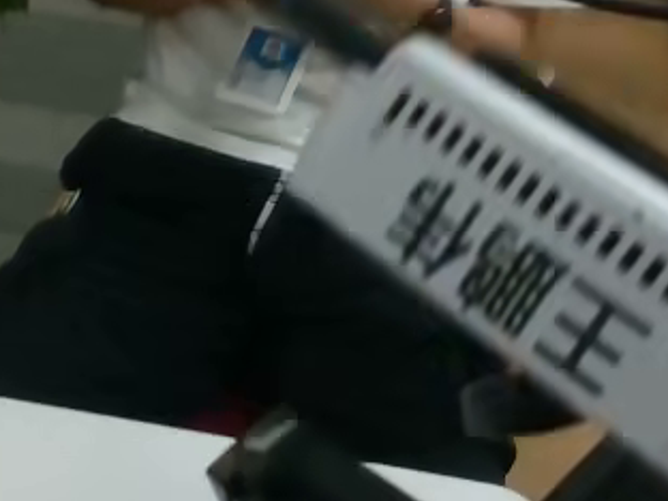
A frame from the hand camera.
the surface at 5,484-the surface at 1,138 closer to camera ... the surface at 5,484
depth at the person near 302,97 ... 98.3 cm
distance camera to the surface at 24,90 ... 201.5 cm
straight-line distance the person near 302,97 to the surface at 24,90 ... 113.5 cm
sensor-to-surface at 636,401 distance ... 18.3 cm
